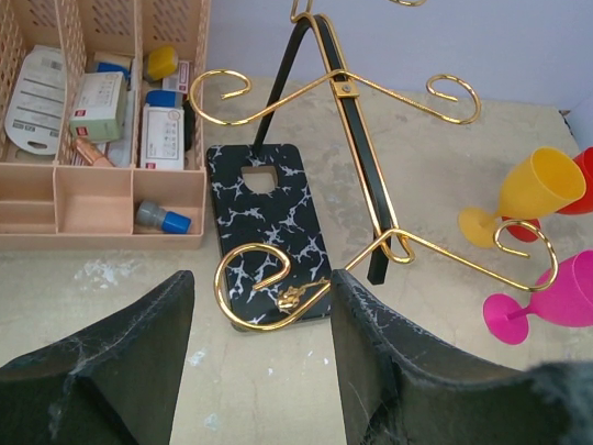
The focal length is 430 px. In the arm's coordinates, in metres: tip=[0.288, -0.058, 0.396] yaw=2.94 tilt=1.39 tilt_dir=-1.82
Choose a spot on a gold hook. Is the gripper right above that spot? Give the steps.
Gold hook: pixel (395, 231)
Spot straight below the gripper: (188, 409)
Offset right in the image ≈ 0.111 m
Offset up in the image ≈ 0.082 m
Image right, in the arm's axes = (cos(yaw), sin(yaw)) = (cos(2.94), sin(2.94)) = (-0.980, 0.200)
Image up, in the arm's axes = (-sin(yaw), cos(yaw)) = (-0.200, -0.980)
Move = offset right × image right + offset up × image up = 0.111 × (-0.980, 0.200) + 0.082 × (-0.200, -0.980) = (-0.125, -0.058) m
Goal = tip + move = (0.288, -0.058) + (-0.125, -0.058) = (0.163, -0.116) m
Distance to move = √((-0.125)² + (-0.058)²) = 0.138 m
Lined up (within 0.02 m)? 0.138 ≥ 0.02, so no
